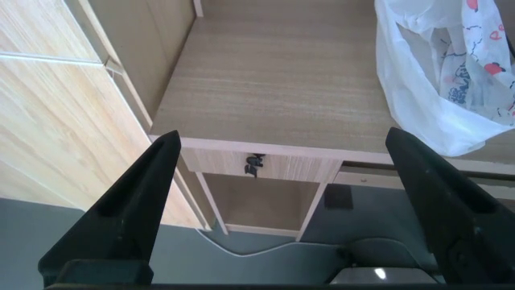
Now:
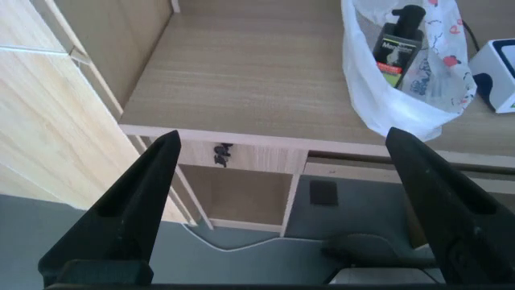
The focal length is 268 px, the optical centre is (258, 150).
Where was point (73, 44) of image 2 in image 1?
[109, 55]
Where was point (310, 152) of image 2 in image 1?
[344, 162]
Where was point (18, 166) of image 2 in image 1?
[36, 173]
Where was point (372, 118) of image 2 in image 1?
[415, 128]
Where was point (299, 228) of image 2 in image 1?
[315, 233]
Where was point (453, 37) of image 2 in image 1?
[494, 43]
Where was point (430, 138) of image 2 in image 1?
[473, 150]
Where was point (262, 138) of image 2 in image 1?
[300, 149]
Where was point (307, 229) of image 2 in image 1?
[323, 233]
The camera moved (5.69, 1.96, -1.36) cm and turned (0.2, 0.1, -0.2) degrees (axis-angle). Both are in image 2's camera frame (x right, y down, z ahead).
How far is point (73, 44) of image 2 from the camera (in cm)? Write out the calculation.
Match in image 1: (109, 55)
Lens distortion: small
Without the rotation = (109, 55) rotated by (-0.2, -0.1, 0.2) degrees = (109, 55)
Parallax in x = 109 − 73 = 36 px
Pixels from centre = 109 − 258 = -149 px
Depth = (focal length × move right − pixels from centre × move ahead) ÷ parallax = (268 × 5.69 − (-149) × (-1.36)) ÷ 36 = (1524.92 − 202.64) ÷ 36 = 1322.28 ÷ 36 = 36.7 cm
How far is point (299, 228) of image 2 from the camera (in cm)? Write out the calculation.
Match in image 1: (315, 233)
Lens distortion: small
Without the rotation = (315, 233) rotated by (-0.2, -0.1, 0.2) degrees = (314, 234)
Parallax in x = 314 − 299 = 15 px
Pixels from centre = 314 − 258 = 56 px
Depth = (focal length × move right − pixels from centre × move ahead) ÷ parallax = (268 × 5.69 − 56 × (-1.36)) ÷ 15 = (1524.92 − (-76.16)) ÷ 15 = 1601.08 ÷ 15 = 106.7 cm
